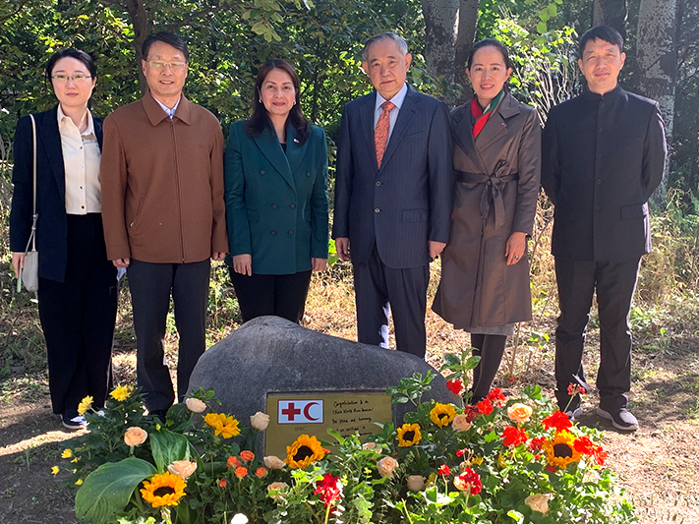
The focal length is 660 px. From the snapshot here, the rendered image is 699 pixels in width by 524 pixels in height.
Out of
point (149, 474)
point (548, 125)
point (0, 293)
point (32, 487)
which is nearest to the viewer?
point (149, 474)

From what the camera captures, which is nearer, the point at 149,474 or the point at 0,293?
the point at 149,474

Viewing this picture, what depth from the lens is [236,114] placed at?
5.75 meters

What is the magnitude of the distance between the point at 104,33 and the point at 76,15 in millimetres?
273

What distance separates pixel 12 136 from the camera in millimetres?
6641

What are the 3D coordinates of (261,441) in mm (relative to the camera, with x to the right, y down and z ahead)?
(-383, 779, 2869)

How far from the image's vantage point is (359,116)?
3657 millimetres

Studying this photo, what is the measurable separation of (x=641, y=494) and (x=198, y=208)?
267 cm

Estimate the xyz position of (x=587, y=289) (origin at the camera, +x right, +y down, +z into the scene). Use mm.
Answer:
(1365, 158, 3814)

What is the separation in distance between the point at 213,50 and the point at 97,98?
159 centimetres

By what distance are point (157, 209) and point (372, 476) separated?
1.81 m

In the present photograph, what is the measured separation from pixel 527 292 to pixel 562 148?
0.85 meters

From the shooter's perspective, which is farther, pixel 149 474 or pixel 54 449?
pixel 54 449

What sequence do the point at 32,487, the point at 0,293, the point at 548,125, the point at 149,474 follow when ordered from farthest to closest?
the point at 0,293 → the point at 548,125 → the point at 32,487 → the point at 149,474

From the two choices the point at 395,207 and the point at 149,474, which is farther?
the point at 395,207

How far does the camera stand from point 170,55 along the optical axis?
11.2ft

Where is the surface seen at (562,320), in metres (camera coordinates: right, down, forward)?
(1.26, 0.35, 3.91)

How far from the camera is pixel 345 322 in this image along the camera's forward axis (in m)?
5.83

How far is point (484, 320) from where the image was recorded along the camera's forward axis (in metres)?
3.66

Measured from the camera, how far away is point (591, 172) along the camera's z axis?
369cm

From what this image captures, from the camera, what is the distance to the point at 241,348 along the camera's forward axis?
3170 millimetres

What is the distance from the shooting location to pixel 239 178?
3.62 metres

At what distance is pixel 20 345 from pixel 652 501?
4589mm
